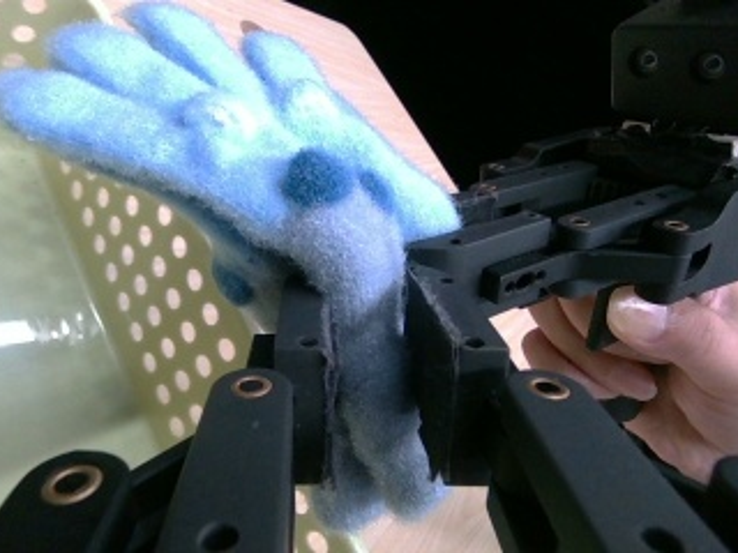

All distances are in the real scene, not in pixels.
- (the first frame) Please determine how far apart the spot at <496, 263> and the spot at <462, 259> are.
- Approximately 0.7 inches.
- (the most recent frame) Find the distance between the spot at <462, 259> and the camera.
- Approximately 4.7 inches.
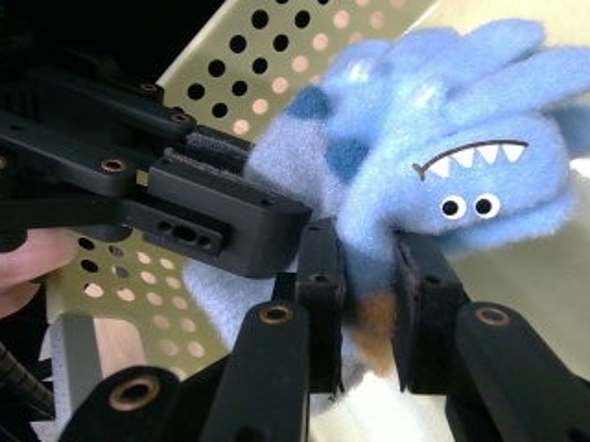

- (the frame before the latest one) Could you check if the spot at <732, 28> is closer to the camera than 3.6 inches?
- No.
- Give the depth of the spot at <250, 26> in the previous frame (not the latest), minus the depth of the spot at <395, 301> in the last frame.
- 15.9 inches.
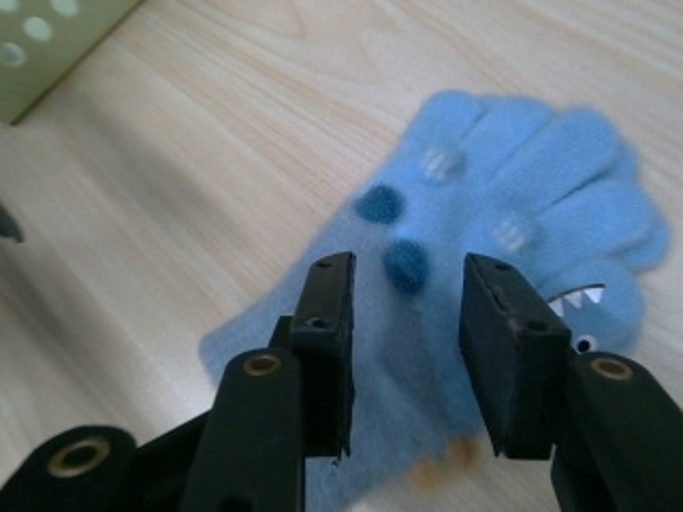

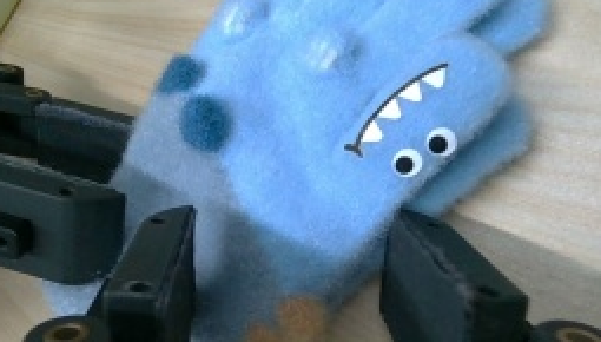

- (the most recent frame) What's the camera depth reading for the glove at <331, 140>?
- Approximately 4.7 inches.
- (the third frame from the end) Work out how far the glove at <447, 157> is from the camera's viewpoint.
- Approximately 3.1 inches.
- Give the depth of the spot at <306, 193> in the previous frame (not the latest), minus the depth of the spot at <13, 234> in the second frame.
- 3.0 inches.
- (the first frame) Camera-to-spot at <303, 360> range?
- Approximately 2.7 inches.
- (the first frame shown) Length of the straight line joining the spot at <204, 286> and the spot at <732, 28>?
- Approximately 7.3 inches.
